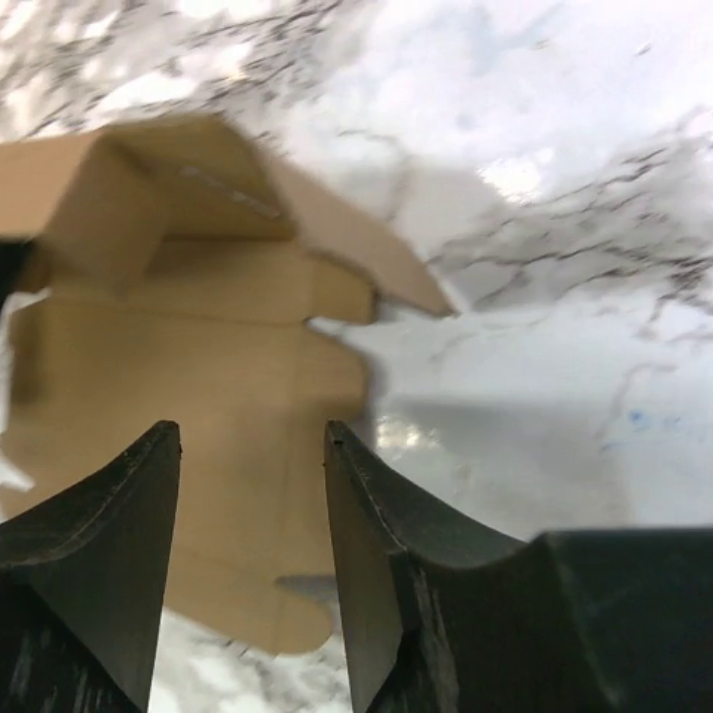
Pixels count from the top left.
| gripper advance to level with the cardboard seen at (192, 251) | 7.3 centimeters |
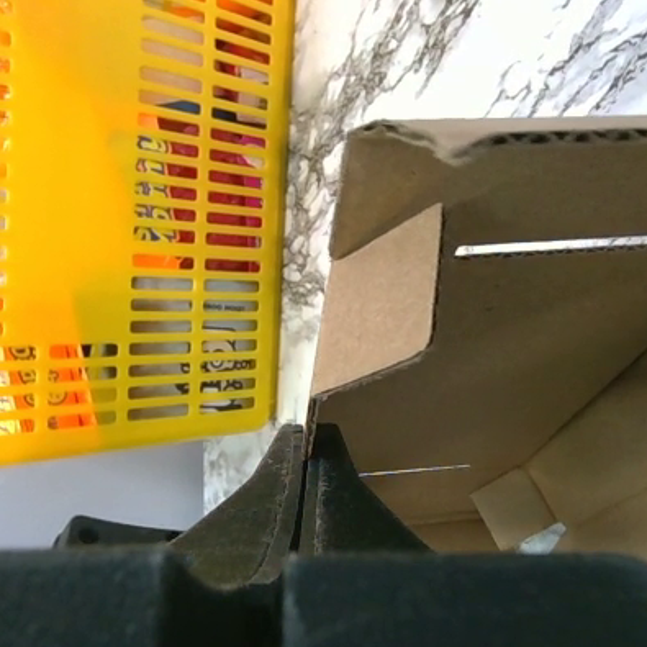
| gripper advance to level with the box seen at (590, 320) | 1.5 centimeters |
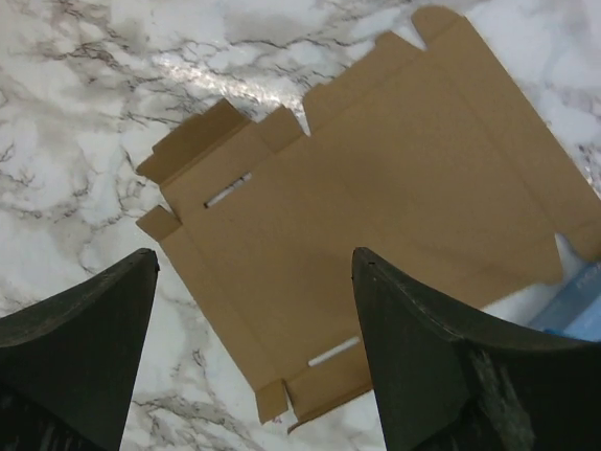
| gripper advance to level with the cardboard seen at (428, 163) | 8.9 centimeters |
